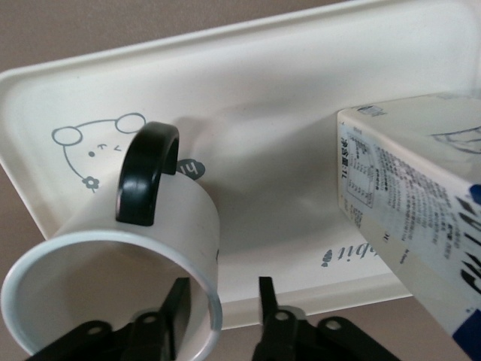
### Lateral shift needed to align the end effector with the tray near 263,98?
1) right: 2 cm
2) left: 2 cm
1

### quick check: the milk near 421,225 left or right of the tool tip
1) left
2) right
2

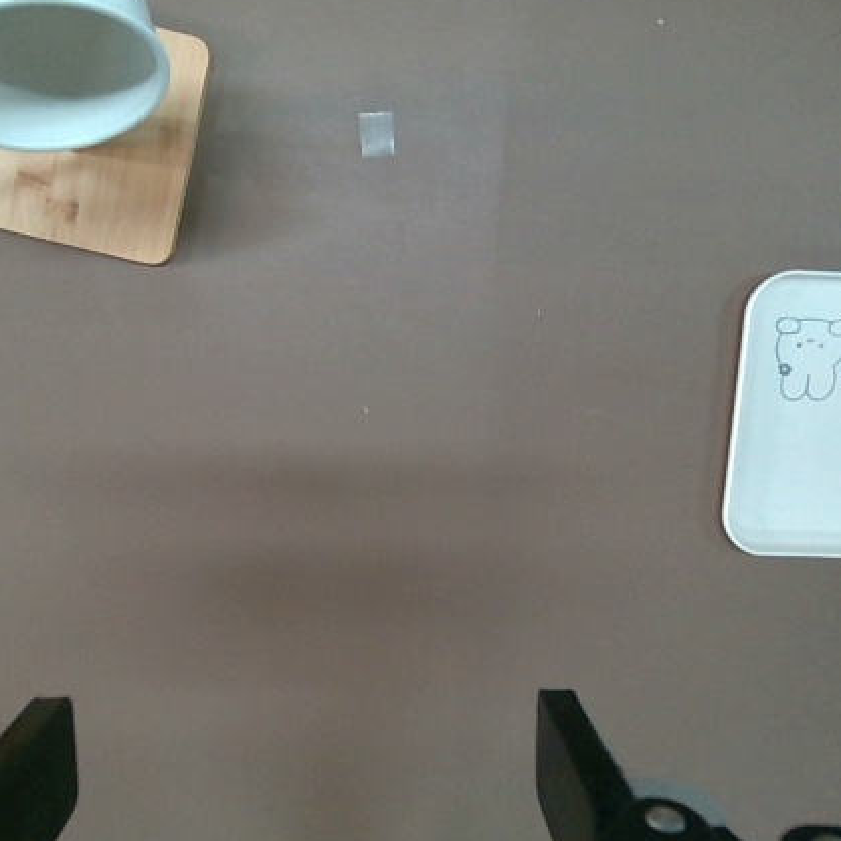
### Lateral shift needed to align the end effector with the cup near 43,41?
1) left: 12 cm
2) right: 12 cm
1

